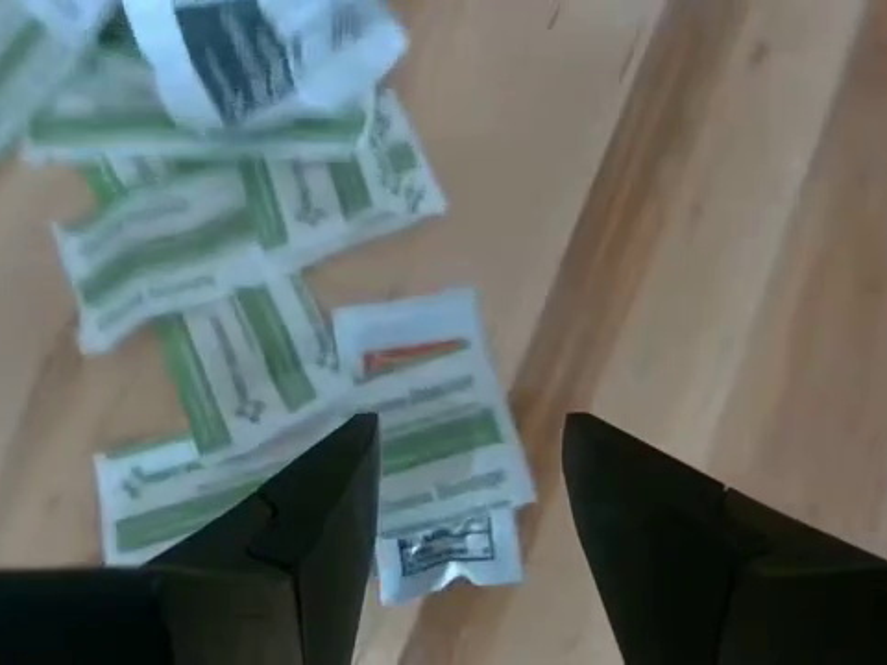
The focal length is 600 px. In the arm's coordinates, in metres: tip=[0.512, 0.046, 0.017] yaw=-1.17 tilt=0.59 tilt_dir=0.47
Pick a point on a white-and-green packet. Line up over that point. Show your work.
White-and-green packet: at (427, 429)
Going straight down, the gripper lands at: (477, 439)
Gap right in the image: about -0.010 m
Gap up in the image: about 0.002 m
Image right, in the arm's axes = (cos(yaw), sin(yaw)) = (cos(-1.17), sin(-1.17)) = (0.390, -0.921)
Image up, in the arm's axes = (-sin(yaw), cos(yaw)) = (0.921, 0.390)
Move = gap right * image right + gap up * image up = -0.010 * (0.390, -0.921) + 0.002 * (0.921, 0.390) = (-0.002, 0.010) m
New position = tip + move = (0.512, 0.046) + (-0.002, 0.010) = (0.510, 0.056) m
Length of the move = sqrt((-0.002)^2 + 0.010^2) = 0.010 m
Already lined up (within 0.02 m)? 0.010 < 0.02, so yes
